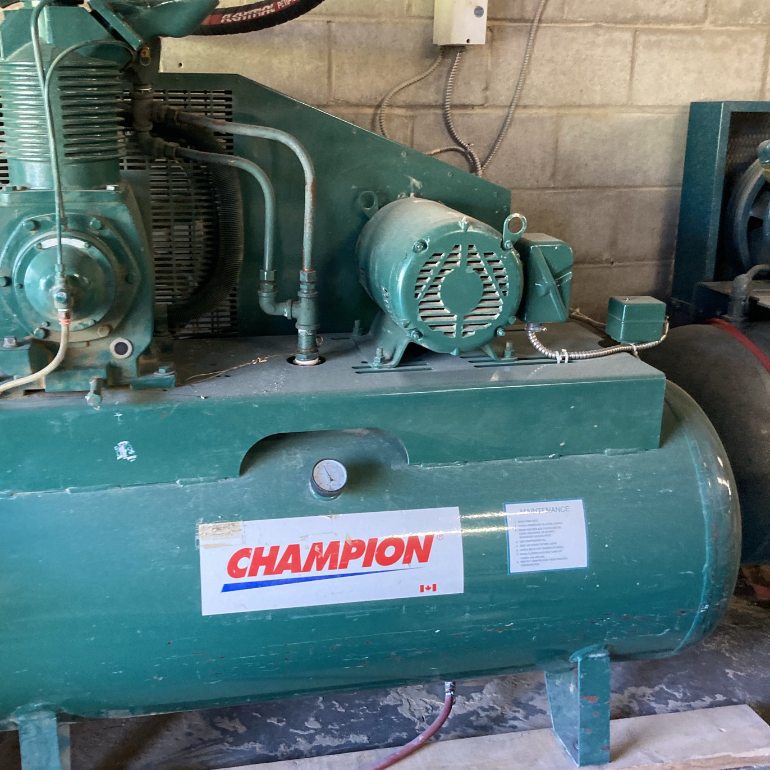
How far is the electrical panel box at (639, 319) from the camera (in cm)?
181.9
